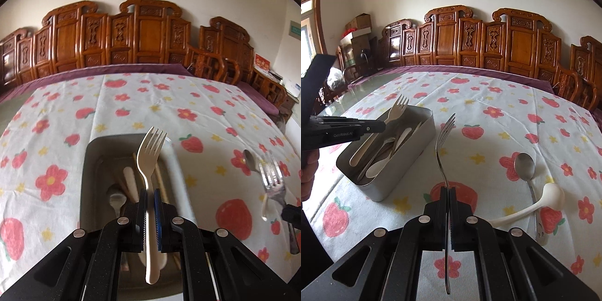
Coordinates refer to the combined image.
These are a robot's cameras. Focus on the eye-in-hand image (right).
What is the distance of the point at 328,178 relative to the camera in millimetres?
241

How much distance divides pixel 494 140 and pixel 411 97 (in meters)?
0.336

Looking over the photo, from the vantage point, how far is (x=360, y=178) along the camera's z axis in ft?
0.782

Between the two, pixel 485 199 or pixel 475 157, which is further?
pixel 475 157

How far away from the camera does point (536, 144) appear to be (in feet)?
0.918

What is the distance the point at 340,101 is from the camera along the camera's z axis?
602mm

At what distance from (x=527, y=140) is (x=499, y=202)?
16.7 cm

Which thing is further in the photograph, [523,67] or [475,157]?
[523,67]

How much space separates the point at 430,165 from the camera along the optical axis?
0.849 ft

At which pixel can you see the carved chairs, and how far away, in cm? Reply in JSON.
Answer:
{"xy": [495, 46], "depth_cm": 94.4}

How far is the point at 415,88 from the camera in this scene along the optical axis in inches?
20.64

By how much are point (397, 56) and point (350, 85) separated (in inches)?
26.23

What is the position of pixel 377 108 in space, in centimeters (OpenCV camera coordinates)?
(-25.8, -15.0, 43.9)

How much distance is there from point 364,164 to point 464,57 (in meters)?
1.274

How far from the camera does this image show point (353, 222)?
17.8 centimetres

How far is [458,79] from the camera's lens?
56.6 cm

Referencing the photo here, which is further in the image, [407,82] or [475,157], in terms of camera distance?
[407,82]

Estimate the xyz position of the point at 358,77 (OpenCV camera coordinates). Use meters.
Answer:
(-1.152, -0.931, 1.338)
